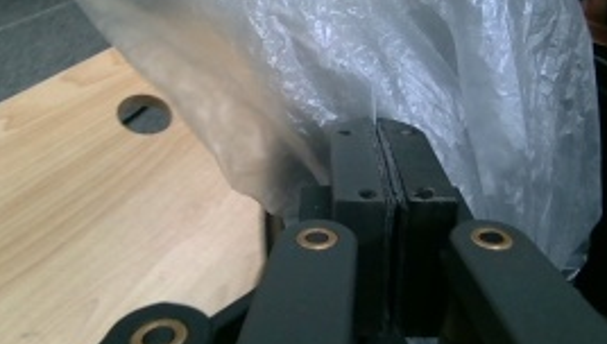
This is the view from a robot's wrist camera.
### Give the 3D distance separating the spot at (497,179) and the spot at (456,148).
approx 0.8 inches

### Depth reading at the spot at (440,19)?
5.8 inches.

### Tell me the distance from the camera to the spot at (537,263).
Looks like 2.6 inches.

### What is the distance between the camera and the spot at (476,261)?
I'd say 2.6 inches.

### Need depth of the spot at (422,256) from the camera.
Maybe 3.3 inches.

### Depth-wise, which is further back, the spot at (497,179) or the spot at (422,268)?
That's the spot at (497,179).

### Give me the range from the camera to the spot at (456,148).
Roughly 5.5 inches.

